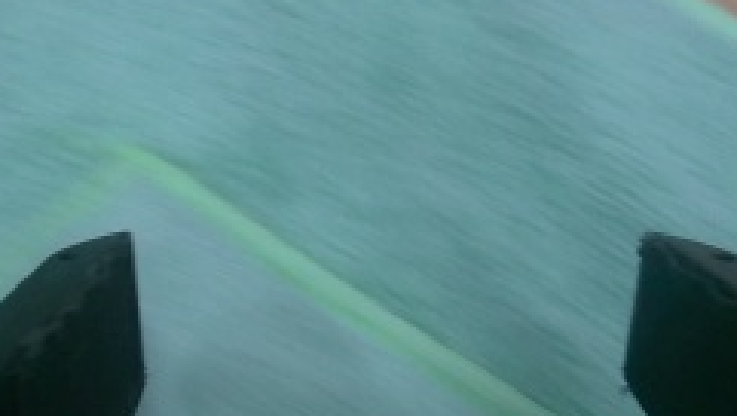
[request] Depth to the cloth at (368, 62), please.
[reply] The camera is 15.5 cm from the cloth at (368, 62).
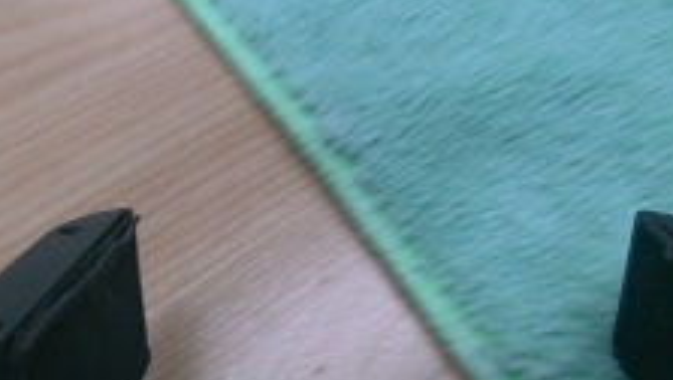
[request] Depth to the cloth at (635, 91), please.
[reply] The camera is 13.5 cm from the cloth at (635, 91).
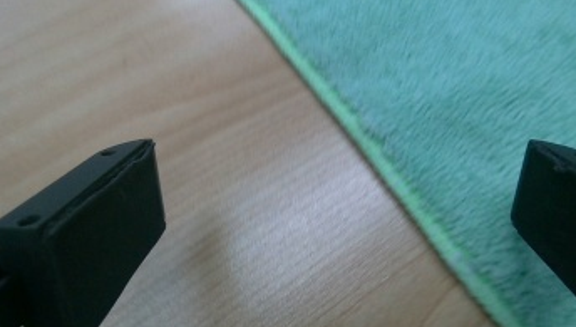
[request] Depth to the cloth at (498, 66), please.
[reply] The camera is 12.6 cm from the cloth at (498, 66).
